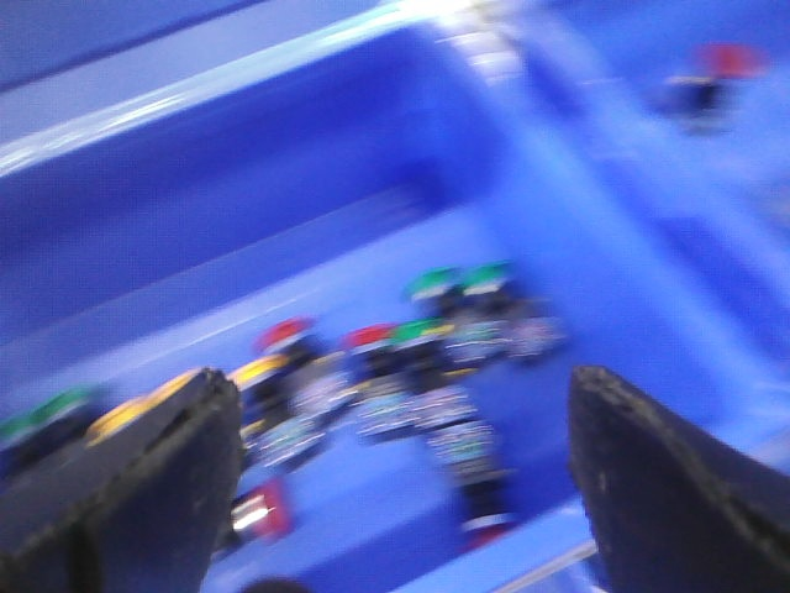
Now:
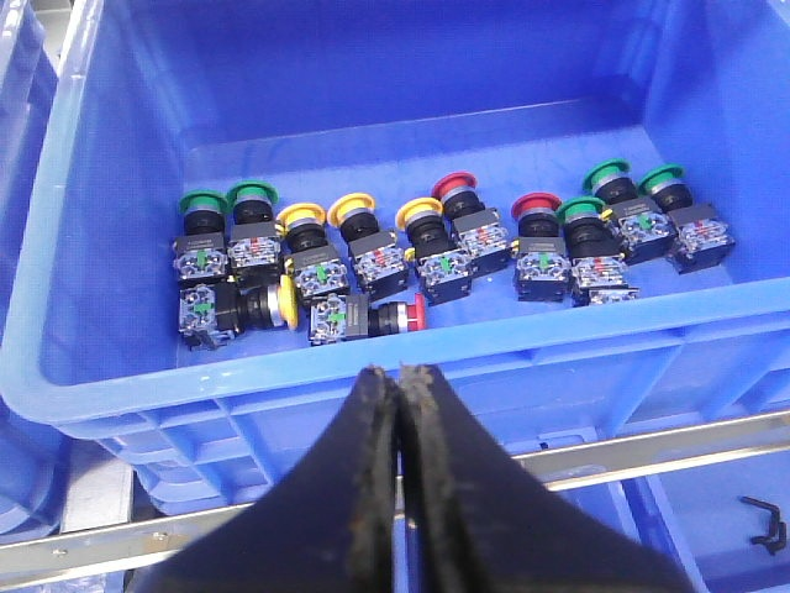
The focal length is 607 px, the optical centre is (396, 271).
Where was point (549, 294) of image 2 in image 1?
[401, 435]
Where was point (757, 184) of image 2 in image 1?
[571, 285]
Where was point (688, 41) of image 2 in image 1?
[481, 135]
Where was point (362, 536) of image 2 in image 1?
on the gripper
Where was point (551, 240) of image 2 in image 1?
[389, 378]
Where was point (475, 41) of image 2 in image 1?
[272, 172]
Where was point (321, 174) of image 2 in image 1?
[148, 343]
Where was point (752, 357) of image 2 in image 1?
hidden
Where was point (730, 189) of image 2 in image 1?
[552, 282]
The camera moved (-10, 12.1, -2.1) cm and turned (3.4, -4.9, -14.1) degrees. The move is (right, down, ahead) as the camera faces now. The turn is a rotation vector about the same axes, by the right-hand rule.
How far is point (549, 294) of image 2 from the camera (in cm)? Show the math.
Match in image 1: (401, 435)
Lens distortion: small
Corrected for the turn = (401, 435) rotated by (-3.4, 4.9, 14.1) degrees = (408, 477)
Disparity in y = 477 - 294 = 183 px
Pixels from centre = 477 - 271 = 206 px
Depth = (focal length * move down - pixels from centre * move ahead) / disparity = (607 * 12.1 - 206 * (-2.1)) / 183 = (7344.7 - (-432.6)) / 183 = 7777.3 / 183 = 42.5 cm
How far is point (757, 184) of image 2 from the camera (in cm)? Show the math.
Match in image 1: (571, 285)
Lens distortion: small
Corrected for the turn = (571, 285) rotated by (-3.4, 4.9, 14.1) degrees = (616, 372)
Disparity in y = 372 - 184 = 188 px
Pixels from centre = 372 - 271 = 101 px
Depth = (focal length * move down - pixels from centre * move ahead) / disparity = (607 * 12.1 - 101 * (-2.1)) / 188 = (7344.7 - (-212.1)) / 188 = 7556.8 / 188 = 40.2 cm
